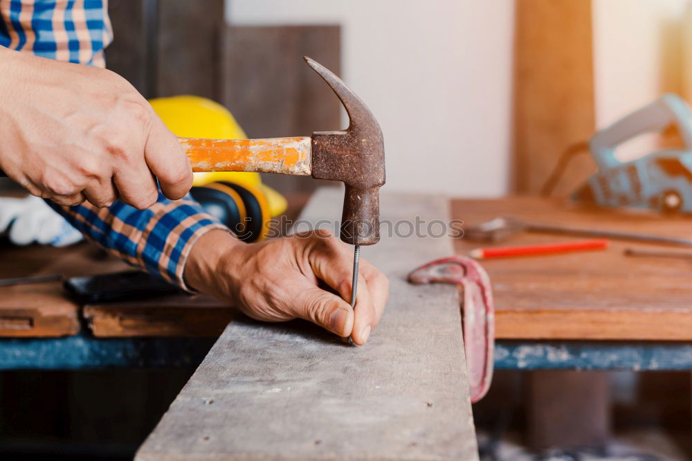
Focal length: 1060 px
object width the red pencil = 9 mm
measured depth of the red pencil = 1143 mm
